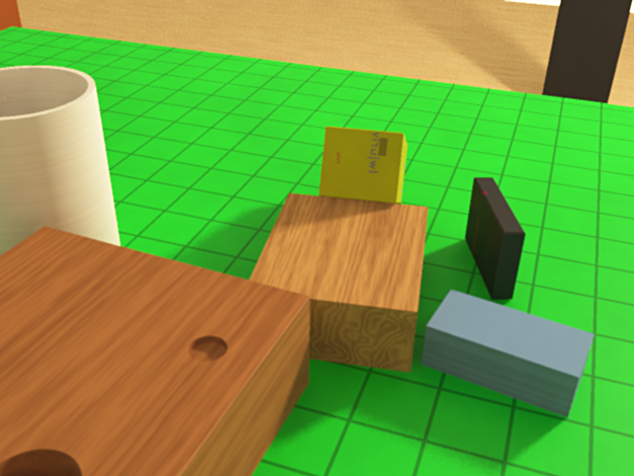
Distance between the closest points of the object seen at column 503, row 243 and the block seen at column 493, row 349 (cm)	3 cm
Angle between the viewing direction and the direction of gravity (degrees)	58 deg
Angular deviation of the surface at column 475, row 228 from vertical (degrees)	0 deg
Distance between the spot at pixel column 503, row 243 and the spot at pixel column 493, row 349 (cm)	7 cm
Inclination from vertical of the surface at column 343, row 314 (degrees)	0 deg
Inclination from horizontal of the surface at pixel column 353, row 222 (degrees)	0 deg
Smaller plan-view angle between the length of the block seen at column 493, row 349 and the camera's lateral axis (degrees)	29 deg
